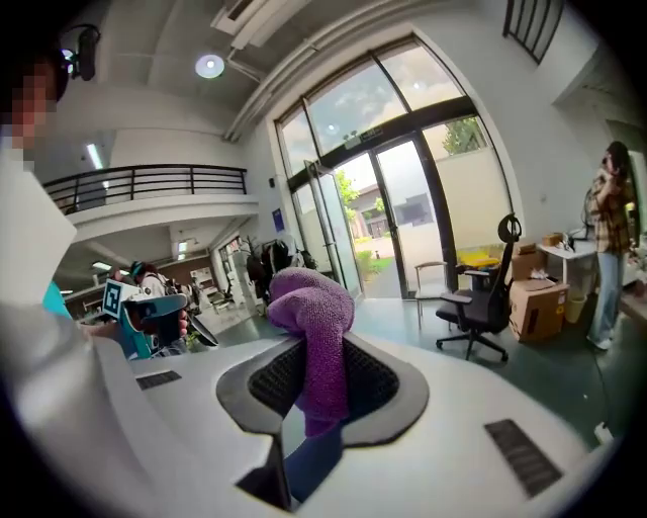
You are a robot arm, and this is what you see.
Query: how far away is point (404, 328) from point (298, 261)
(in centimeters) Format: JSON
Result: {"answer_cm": 196.4}
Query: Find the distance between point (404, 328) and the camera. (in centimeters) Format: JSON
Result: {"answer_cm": 163.8}
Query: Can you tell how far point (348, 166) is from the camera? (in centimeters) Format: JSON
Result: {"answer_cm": 239.8}
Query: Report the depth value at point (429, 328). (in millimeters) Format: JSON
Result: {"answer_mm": 1466}
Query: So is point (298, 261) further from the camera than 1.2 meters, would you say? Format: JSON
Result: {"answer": true}
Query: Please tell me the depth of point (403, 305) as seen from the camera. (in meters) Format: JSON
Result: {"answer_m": 2.161}
